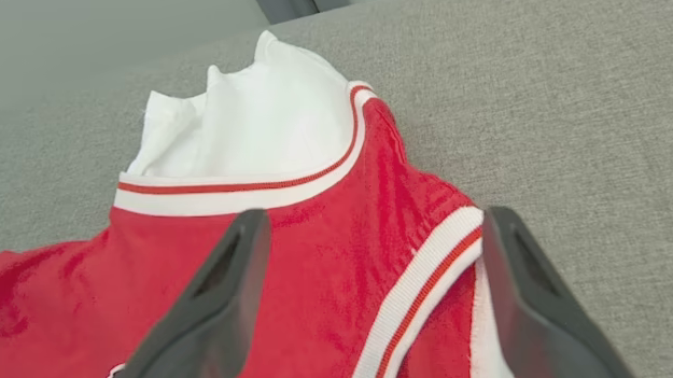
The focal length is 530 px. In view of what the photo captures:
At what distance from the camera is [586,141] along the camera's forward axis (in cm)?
21.1

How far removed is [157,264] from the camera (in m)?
0.24

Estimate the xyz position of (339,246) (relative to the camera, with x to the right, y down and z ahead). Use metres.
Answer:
(0.001, 0.023, 0.215)

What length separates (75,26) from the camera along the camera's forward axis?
742mm

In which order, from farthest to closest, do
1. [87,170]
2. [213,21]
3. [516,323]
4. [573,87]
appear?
[213,21], [87,170], [573,87], [516,323]

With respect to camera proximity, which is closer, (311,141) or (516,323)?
(516,323)

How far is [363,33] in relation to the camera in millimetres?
306

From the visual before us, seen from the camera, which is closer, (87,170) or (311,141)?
(311,141)

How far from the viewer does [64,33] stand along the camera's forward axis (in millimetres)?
753

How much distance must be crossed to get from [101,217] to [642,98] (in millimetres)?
264

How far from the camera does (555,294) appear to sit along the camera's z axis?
83 mm

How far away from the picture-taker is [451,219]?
0.18 meters

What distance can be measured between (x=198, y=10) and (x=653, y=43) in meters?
0.61

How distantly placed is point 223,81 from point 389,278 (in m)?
0.15

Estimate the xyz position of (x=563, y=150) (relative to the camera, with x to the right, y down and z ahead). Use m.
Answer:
(0.093, -0.016, 0.212)

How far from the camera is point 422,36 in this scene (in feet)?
0.94

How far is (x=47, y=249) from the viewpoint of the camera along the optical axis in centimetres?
27.6

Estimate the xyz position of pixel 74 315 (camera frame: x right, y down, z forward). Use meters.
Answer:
(-0.117, 0.056, 0.246)

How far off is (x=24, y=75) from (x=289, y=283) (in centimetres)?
79.1

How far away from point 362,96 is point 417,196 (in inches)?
2.33

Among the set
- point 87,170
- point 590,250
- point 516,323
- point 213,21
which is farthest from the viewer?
point 213,21

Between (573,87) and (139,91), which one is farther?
(139,91)

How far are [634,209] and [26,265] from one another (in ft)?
0.90
